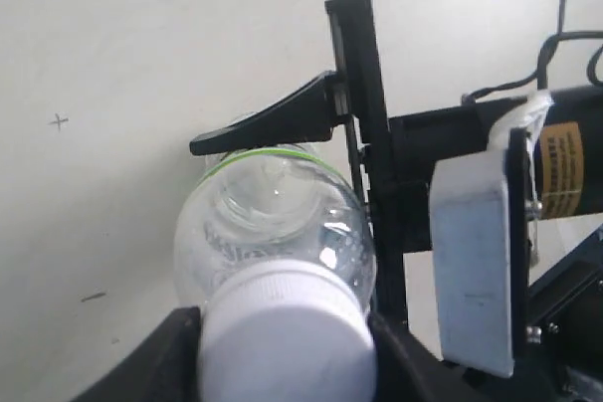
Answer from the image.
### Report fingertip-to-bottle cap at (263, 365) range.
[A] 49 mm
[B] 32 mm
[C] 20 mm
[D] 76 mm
[B]

